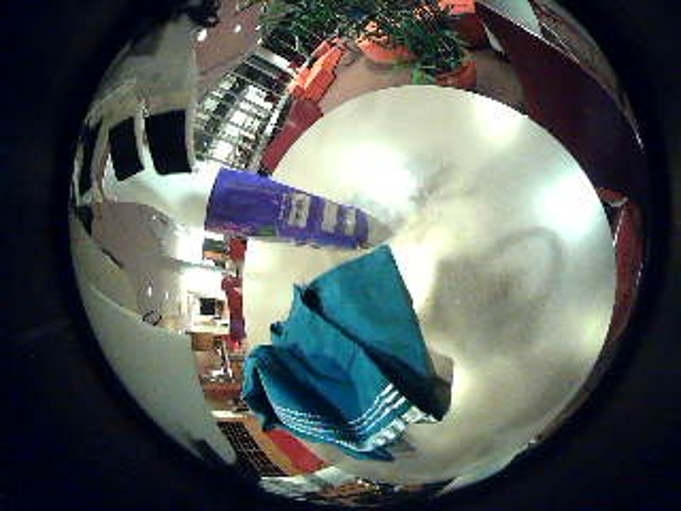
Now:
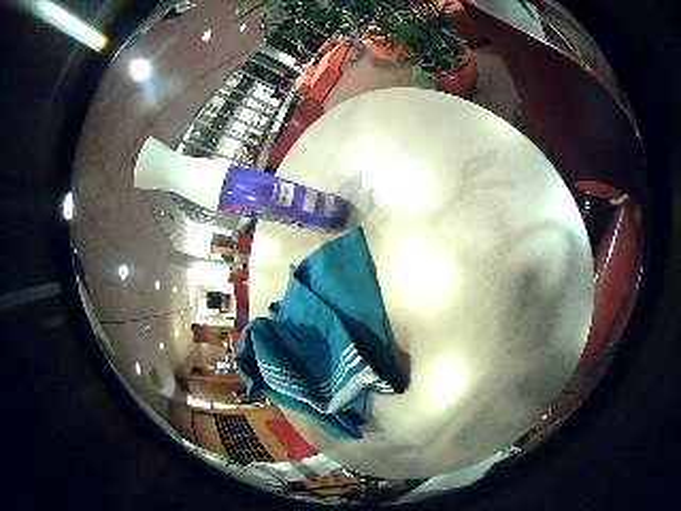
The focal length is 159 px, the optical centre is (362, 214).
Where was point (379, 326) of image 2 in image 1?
[419, 362]
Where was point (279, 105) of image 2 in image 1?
[272, 108]
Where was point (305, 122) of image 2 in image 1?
[302, 123]
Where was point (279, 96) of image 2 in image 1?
[273, 99]
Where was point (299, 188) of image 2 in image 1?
[314, 201]
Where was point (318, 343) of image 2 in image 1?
[339, 377]
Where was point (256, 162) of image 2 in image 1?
[248, 165]
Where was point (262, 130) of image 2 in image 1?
[255, 134]
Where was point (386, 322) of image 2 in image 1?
[426, 357]
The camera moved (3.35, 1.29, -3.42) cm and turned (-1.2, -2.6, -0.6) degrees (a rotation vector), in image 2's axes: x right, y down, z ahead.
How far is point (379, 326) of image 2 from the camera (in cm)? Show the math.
Match in image 1: (419, 362)
Lens distortion: too large to triangulate
Depth ≈ 13.3 cm
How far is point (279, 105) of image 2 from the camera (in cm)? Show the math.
Match in image 1: (272, 108)
Lens distortion: too large to triangulate
Depth ≈ 379.6 cm
